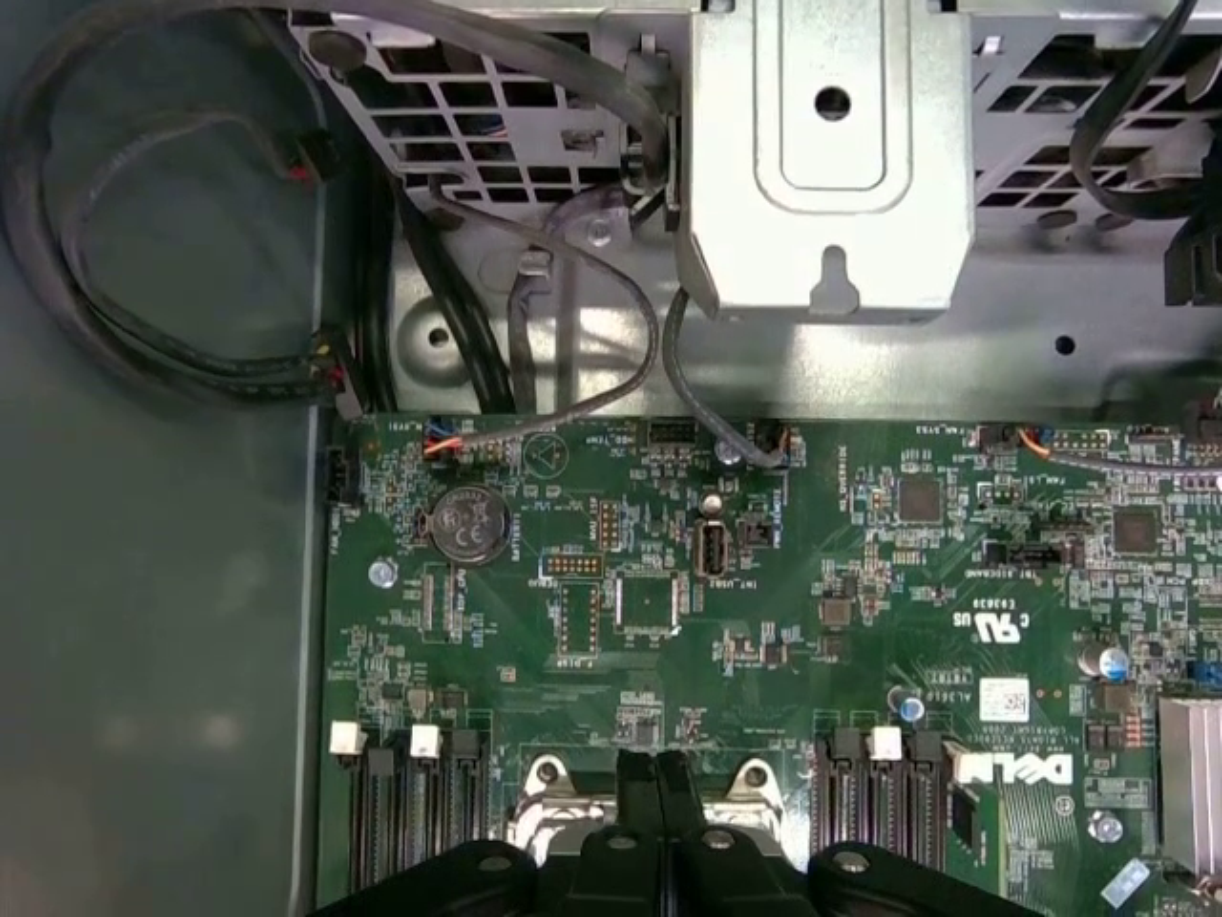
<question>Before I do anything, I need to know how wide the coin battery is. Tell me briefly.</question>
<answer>About 2.2 cm.</answer>
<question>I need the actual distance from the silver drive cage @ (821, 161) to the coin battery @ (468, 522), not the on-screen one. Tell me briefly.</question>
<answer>Straight line: 12.4 cm.</answer>
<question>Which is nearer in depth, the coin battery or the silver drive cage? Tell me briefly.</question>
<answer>The silver drive cage is in front.</answer>
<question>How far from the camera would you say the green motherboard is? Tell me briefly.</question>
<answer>I'd say 20.4 cm.</answer>
